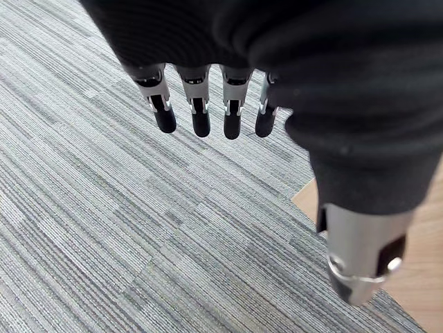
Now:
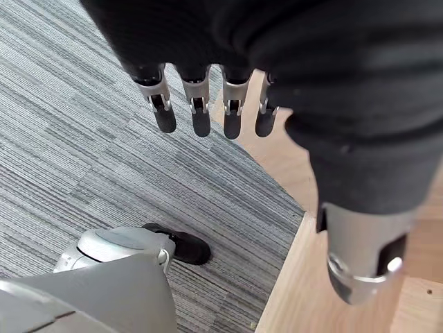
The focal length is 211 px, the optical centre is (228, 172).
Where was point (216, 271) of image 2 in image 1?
out of view
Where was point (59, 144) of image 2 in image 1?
[125, 229]
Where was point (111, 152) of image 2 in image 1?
[176, 241]
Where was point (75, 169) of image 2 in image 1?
[134, 261]
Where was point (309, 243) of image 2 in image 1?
out of view
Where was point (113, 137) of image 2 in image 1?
[180, 223]
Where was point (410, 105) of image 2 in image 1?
on the gripper
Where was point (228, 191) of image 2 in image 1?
[317, 306]
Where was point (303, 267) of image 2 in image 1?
out of view
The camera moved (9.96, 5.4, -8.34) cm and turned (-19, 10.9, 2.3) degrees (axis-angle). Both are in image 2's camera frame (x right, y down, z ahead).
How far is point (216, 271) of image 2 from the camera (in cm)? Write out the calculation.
Same point in image 1: out of view, so can't triangulate
Depth ≈ 57.1 cm
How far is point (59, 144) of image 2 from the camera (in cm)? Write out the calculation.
Same point in image 1: (125, 229)
Lens distortion: small
Corrected for the turn = (125, 229) rotated by (19, -10.9, -2.3) degrees = (76, 165)
Disparity in y = 165 - 144 = 21 px
Pixels from centre = 165 - 172 = -7 px
Depth = (focal length * move down - pixels from centre * move ahead) / disparity = (211 * 5.4 - (-7) * (-8.34)) / 21 = (1139.4 - 58.38) / 21 = 1081.02 / 21 = 51.5 cm
